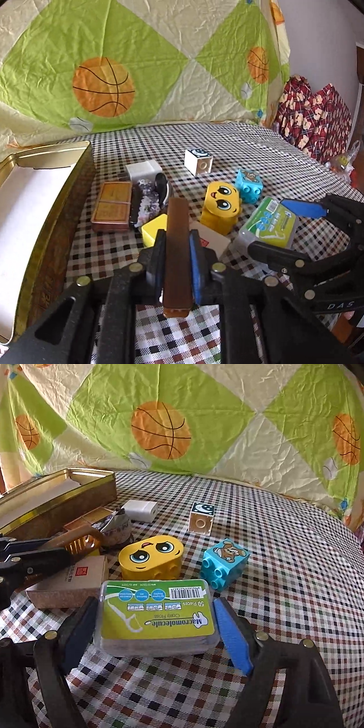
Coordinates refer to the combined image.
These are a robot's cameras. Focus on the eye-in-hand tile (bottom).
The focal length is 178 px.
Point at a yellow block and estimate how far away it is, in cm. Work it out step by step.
Pixel: (150, 556)
Edge pixels: (118, 558), (182, 557)
Apparent size = √((182 − 118)² + (558 − 557)²) = 64 px
Real size ≈ 5.6 cm
Depth = focal length × real size / apparent size = 178 × 5.6 / 64 = 15.6 cm
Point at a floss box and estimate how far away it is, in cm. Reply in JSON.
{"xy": [156, 613], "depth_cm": 10.5}
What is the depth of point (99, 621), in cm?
9.9
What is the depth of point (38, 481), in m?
0.33
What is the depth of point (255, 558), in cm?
19.9
